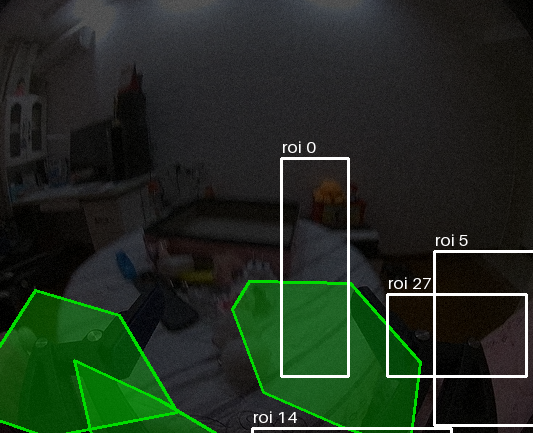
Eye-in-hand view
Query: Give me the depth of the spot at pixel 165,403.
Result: approximately 5.2 in
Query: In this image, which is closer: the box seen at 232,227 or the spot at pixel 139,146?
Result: the box seen at 232,227
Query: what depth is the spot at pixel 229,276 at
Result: approximately 11.8 in
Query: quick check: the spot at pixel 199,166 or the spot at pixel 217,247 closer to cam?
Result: the spot at pixel 217,247
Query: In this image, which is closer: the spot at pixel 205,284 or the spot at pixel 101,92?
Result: the spot at pixel 205,284
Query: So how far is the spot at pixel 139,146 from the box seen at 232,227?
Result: approximately 44.4 in
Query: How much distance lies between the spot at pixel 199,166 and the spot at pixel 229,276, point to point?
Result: approximately 51.2 in
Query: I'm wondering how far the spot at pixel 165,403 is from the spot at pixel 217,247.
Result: approximately 9.9 in
